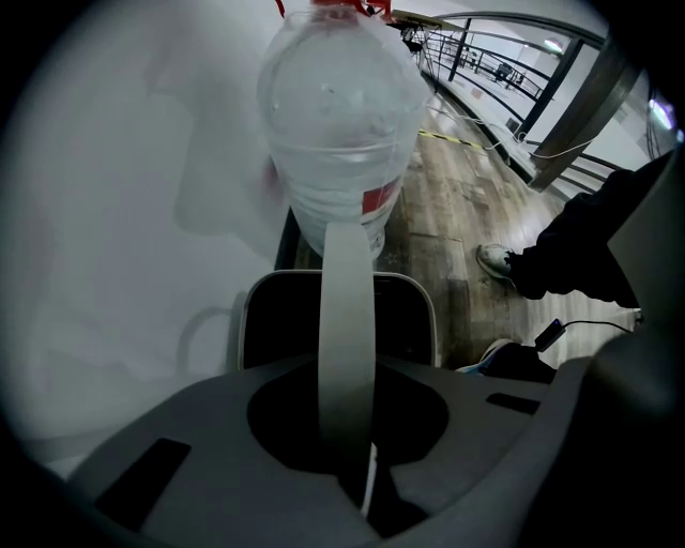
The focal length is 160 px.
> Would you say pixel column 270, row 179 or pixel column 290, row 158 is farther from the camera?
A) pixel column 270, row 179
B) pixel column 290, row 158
A)
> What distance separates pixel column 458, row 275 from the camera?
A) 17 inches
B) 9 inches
A)
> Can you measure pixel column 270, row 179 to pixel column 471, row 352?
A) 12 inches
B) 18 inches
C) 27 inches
C)
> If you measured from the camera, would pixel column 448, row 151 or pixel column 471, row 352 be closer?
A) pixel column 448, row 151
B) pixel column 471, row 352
B)
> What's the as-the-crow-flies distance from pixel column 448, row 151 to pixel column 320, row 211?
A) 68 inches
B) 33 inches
B)
